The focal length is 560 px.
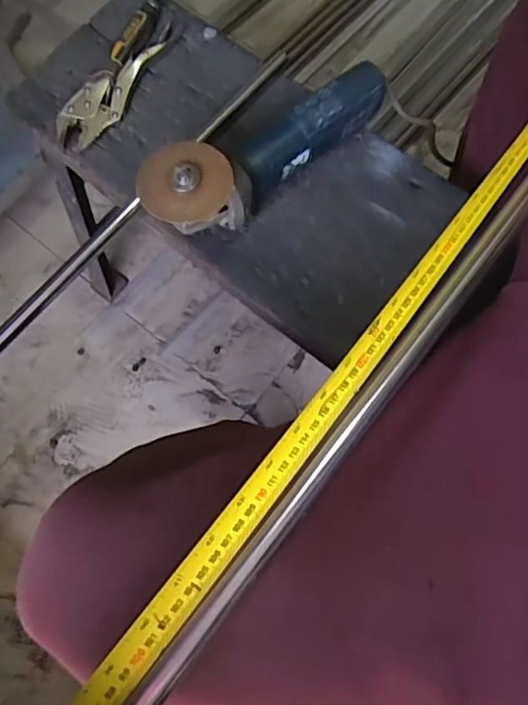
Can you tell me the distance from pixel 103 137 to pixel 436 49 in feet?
2.60

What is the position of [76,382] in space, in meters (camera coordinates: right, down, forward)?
(-0.319, 0.051, 0.967)

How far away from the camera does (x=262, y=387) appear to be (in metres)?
0.97

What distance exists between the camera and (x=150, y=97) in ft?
2.15

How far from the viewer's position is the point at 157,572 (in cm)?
31.1

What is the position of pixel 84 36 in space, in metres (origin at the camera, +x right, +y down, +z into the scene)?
(-0.219, -0.386, 0.677)

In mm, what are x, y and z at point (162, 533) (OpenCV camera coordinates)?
(-57, 101, 320)

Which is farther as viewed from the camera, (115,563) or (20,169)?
(20,169)

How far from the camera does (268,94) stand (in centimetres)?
64.1

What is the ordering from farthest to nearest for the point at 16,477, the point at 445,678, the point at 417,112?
the point at 417,112
the point at 16,477
the point at 445,678

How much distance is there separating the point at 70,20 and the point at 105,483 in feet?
3.86

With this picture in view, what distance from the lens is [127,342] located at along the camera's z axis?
979mm

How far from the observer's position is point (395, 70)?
1.09m

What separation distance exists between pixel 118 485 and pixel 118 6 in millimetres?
630

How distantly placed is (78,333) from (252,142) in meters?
0.54

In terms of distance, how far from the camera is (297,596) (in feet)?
1.03

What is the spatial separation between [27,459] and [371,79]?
76.6 cm

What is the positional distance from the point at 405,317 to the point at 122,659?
245 millimetres

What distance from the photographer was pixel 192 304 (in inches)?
39.93

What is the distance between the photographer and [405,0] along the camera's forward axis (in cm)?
115.9

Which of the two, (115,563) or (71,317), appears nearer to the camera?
(115,563)

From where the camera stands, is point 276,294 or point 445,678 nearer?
point 445,678

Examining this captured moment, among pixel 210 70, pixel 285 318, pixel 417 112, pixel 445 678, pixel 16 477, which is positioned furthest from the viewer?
pixel 417 112
